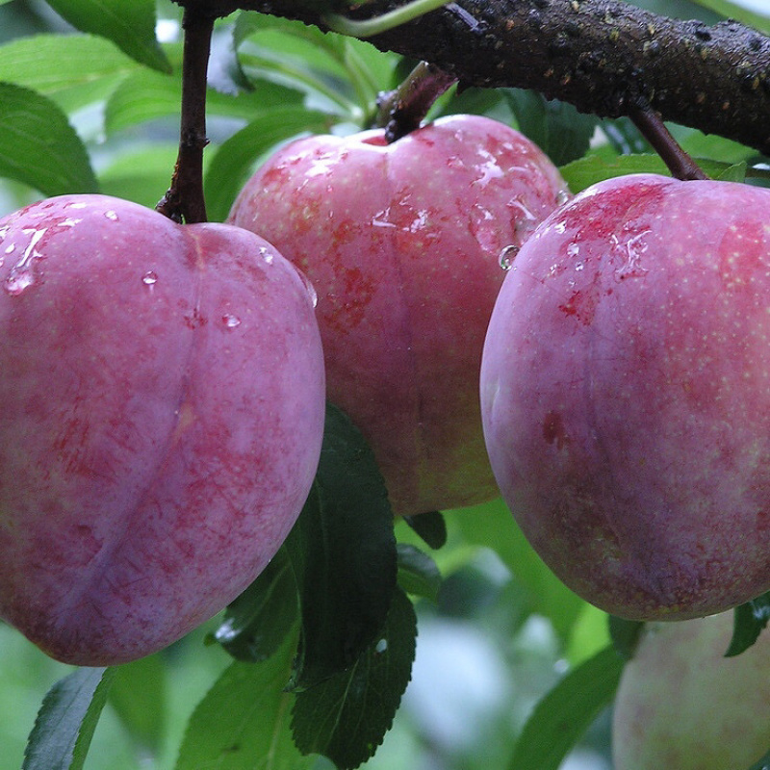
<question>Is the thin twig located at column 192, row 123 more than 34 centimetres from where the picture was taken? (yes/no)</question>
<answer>No.</answer>
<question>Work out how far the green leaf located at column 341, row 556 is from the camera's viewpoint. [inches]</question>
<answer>Estimated at 9.2 inches.</answer>
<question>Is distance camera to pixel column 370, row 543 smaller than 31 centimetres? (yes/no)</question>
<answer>Yes.</answer>
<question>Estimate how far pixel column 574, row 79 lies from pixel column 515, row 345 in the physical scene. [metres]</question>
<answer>Just about 0.043 metres.</answer>
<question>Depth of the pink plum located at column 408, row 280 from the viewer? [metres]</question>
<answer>It's 0.230 metres away.</answer>
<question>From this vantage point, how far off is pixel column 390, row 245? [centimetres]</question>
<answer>It's 23.1 centimetres away.</answer>
